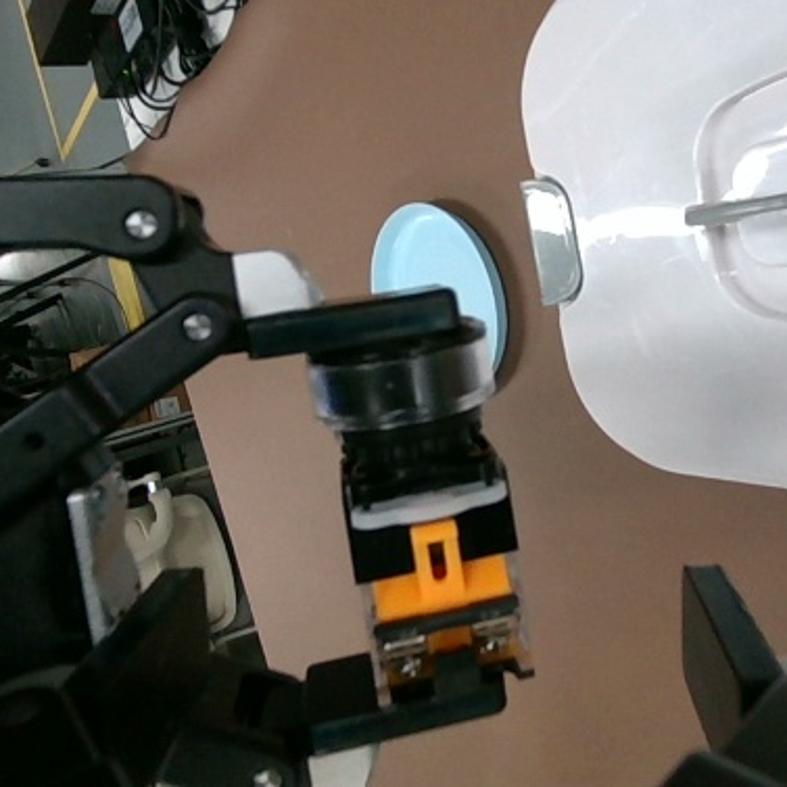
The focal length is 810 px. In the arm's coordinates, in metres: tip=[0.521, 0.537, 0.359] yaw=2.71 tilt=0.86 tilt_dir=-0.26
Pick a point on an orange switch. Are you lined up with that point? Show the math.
Orange switch: pixel (439, 583)
Where the gripper would land if it went straight down: (444, 583)
Offset right in the picture ≈ 0.023 m
Offset up in the picture ≈ 0.021 m
Picture right, in the arm's axes = (cos(yaw), sin(yaw)) = (cos(2.71), sin(2.71)) = (-0.908, 0.418)
Picture up, in the arm's axes = (-sin(yaw), cos(yaw)) = (-0.418, -0.908)
Move = offset right × picture right + offset up × picture up = 0.023 × (-0.908, 0.418) + 0.021 × (-0.418, -0.908) = (-0.030, -0.009) m
Goal = tip + move = (0.521, 0.537) + (-0.030, -0.009) = (0.491, 0.528) m
Distance to move = √((-0.030)² + (-0.009)²) = 0.031 m
Lined up (within 0.02 m)? 0.031 ≥ 0.02, so no
